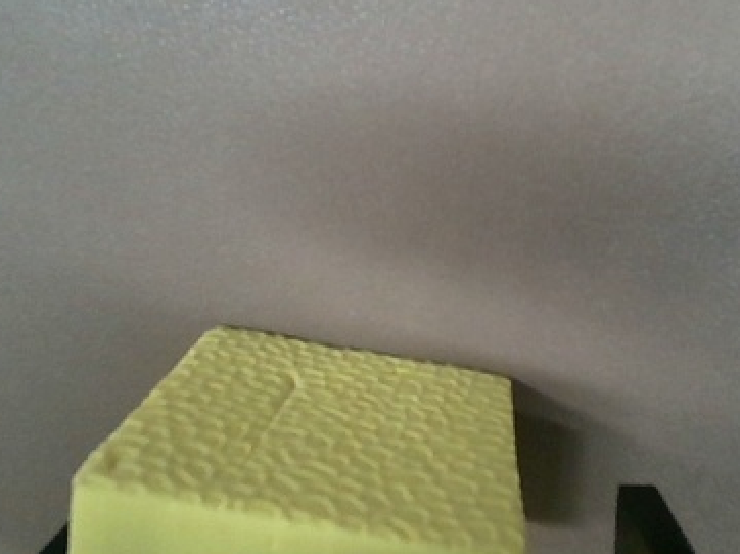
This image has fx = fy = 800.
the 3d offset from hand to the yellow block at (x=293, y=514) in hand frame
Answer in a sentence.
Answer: The move is 0.7 cm to the left, 3.1 cm up and 6.1 cm back.
